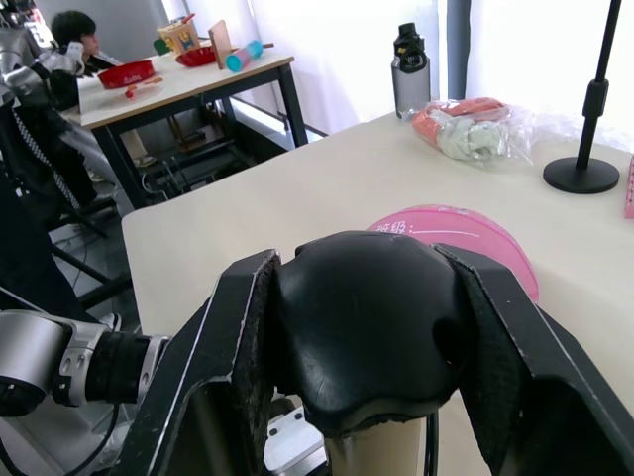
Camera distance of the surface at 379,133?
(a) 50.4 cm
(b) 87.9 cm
b
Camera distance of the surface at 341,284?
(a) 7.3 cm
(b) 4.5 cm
a
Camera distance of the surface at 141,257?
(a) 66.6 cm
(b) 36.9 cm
a
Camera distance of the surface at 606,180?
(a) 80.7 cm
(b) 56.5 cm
b
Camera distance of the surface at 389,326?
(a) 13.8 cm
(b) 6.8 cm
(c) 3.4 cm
b
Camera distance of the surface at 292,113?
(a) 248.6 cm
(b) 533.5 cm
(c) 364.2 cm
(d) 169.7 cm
d
